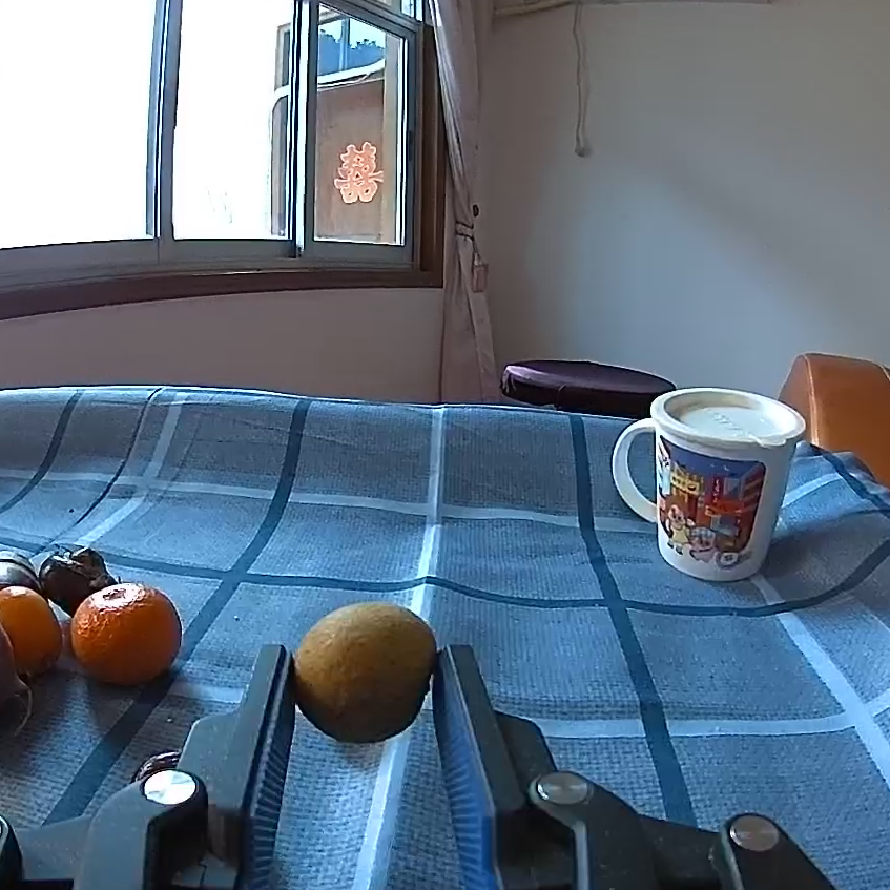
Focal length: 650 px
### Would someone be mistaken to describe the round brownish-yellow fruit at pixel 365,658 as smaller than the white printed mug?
no

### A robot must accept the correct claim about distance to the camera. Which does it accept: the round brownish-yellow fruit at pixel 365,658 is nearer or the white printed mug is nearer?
the round brownish-yellow fruit is nearer

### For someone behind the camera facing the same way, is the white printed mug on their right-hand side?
yes

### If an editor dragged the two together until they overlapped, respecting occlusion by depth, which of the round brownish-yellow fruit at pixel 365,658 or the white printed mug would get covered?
the white printed mug

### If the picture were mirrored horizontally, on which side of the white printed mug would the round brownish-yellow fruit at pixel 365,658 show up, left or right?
right

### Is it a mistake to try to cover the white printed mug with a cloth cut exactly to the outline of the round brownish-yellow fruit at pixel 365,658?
yes

